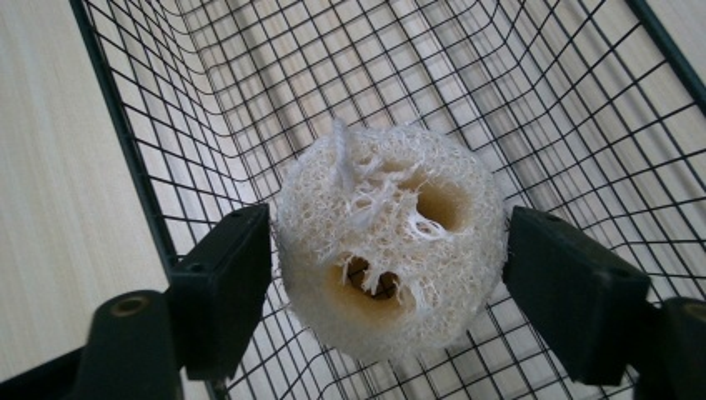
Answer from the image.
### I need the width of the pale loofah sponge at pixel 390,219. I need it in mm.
49

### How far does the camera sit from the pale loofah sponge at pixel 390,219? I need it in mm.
77

